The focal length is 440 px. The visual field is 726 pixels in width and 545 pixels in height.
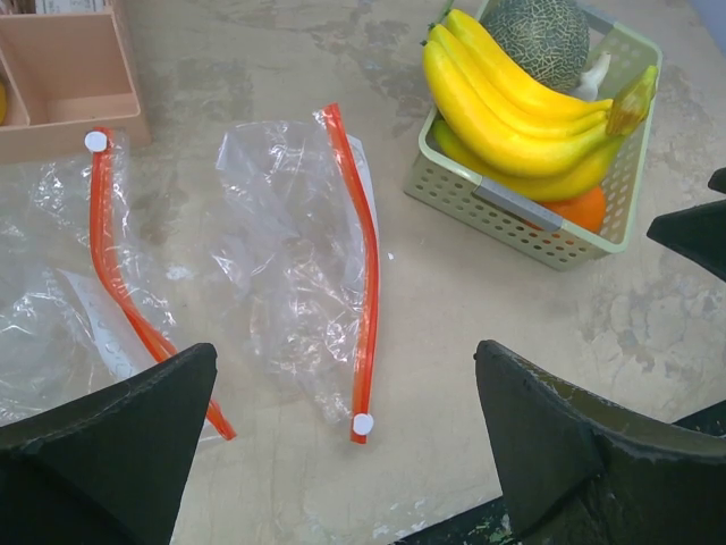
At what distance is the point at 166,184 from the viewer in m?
0.401

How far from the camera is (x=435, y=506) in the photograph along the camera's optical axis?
35.8 centimetres

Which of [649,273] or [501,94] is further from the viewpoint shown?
[649,273]

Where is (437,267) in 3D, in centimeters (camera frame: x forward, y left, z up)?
(43.3, -6.7, 0.9)

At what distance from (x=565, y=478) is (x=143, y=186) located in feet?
1.352

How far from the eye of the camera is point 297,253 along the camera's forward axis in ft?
1.332

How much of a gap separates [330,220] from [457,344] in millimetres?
163

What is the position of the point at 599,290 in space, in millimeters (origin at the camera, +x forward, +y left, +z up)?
(465, -245, -14)

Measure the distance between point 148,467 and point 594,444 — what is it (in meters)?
0.094

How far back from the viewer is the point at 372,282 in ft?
1.173

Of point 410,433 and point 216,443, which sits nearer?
point 216,443

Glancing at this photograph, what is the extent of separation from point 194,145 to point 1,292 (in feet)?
0.653

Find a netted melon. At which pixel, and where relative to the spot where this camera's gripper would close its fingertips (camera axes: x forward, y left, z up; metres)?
(539, 40), offset (0.262, -0.168, 0.246)

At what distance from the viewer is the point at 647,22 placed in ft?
2.131

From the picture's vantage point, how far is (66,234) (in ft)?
1.198

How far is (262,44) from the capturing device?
1.575ft

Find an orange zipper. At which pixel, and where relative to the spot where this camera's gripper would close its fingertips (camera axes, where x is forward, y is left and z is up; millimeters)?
(102, 250), offset (166, 183, 44)

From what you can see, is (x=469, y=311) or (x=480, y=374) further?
(x=469, y=311)

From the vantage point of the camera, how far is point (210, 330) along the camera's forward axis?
367 millimetres
